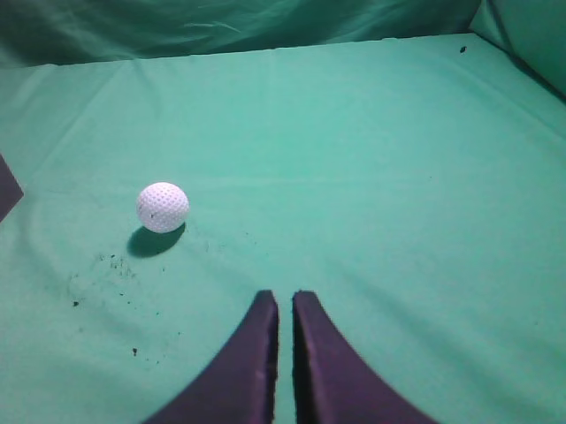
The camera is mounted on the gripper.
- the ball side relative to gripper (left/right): left
